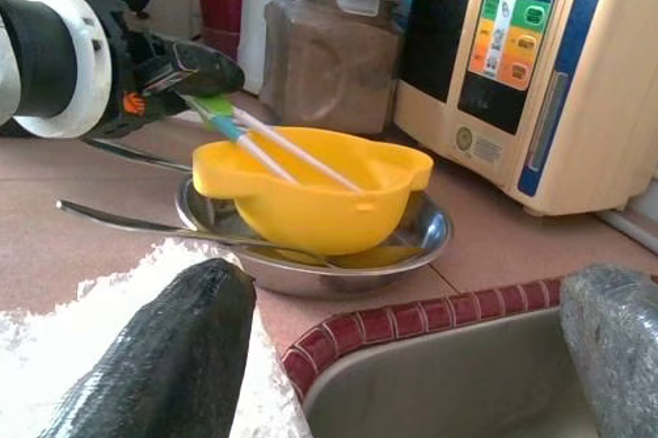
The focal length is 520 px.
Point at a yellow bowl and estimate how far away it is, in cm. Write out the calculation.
Location: (321, 217)
Edges: (193, 164), (404, 209)
Size in the image = sqrt((404 - 193)^2 + (209 - 164)^2) = 216 px
True size ≈ 11.6 cm
Distance from the camera = focal length * true size / size in the image = 520 * 11.6 / 216 = 27.9 cm
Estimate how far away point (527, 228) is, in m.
0.416
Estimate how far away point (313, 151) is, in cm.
34.6
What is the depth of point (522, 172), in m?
0.400
